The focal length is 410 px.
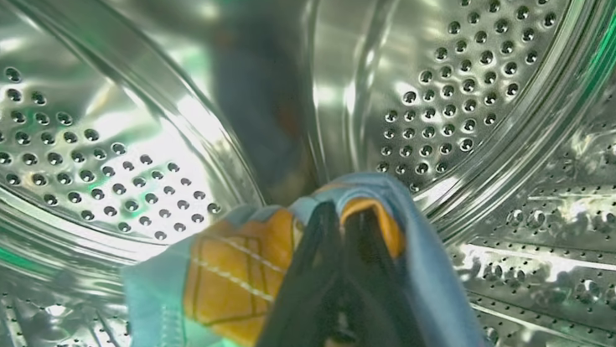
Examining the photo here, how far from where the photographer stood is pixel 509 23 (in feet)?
0.828

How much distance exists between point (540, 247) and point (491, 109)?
0.100 metres

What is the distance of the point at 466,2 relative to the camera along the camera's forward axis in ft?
0.820

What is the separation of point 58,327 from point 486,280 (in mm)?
296

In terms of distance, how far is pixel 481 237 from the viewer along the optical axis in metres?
0.310

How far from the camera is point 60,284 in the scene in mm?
319

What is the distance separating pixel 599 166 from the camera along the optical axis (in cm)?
24.8

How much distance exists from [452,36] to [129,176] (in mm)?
250

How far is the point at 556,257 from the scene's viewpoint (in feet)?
0.833

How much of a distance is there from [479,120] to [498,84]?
0.029m

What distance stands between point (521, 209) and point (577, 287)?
7.2cm

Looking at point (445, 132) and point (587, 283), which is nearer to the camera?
point (587, 283)

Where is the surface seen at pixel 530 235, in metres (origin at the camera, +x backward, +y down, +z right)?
(-0.278, 0.044, 0.156)

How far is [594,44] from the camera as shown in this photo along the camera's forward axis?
0.811ft

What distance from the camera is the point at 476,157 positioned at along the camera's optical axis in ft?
0.980

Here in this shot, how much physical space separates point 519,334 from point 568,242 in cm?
6.6

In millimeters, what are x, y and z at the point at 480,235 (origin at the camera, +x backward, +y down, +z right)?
(-311, 48, 133)

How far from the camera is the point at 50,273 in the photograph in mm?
320

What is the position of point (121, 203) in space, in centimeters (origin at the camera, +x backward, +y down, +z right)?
(-32.9, 2.2, -13.9)
